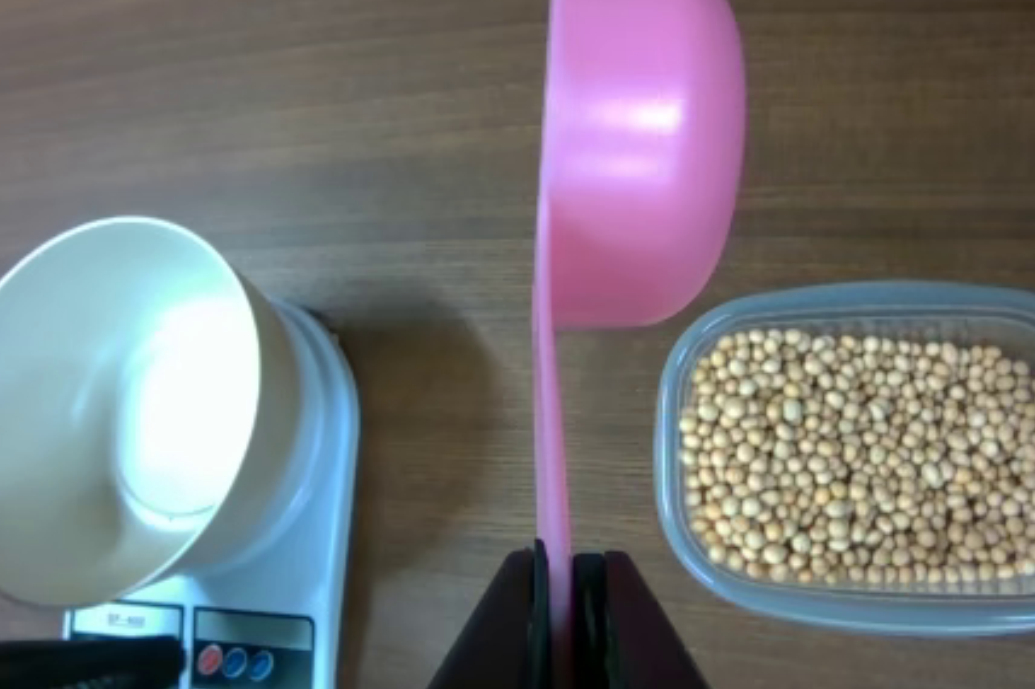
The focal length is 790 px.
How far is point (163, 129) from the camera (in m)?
0.500
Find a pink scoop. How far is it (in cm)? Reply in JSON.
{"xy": [646, 85], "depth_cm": 11.4}
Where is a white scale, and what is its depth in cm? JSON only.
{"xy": [255, 615], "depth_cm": 37.1}
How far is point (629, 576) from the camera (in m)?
0.083
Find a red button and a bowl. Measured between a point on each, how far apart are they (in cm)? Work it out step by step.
Red button: at (211, 653), depth: about 37.4 cm
Bowl: at (895, 310), depth: about 28.9 cm
Difference in the image plane: about 33.7 cm
Depth difference = 37.4 - 28.9 = 8.5 cm
Total distance = sqrt(difference in the image plane^2 + depth difference^2) = sqrt(33.7^2 + 8.5^2) = 34.8 cm
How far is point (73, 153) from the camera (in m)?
0.515
